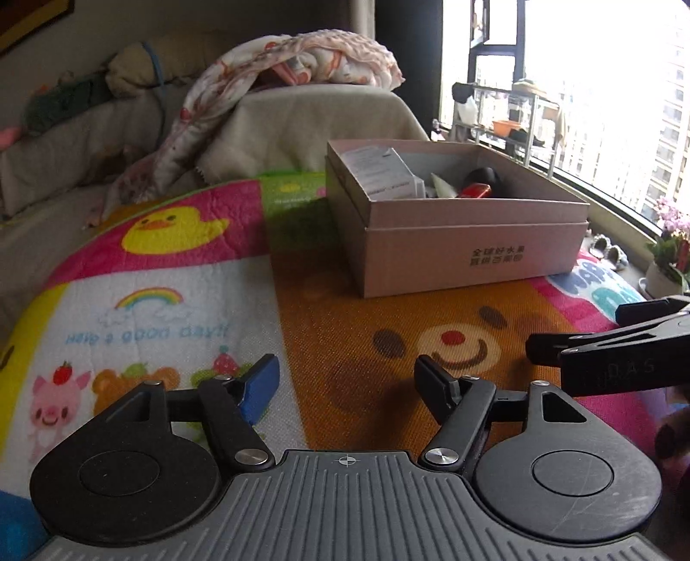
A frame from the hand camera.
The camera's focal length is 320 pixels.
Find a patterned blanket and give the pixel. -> (302, 61)
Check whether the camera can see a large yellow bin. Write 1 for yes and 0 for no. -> 0
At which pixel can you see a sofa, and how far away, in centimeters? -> (311, 121), 42.3 cm
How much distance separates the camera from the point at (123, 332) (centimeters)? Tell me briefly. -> 17.5 cm or so.
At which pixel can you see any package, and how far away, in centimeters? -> (380, 168), 29.1 cm
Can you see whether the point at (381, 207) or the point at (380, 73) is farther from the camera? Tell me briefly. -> The point at (380, 73), by depth.
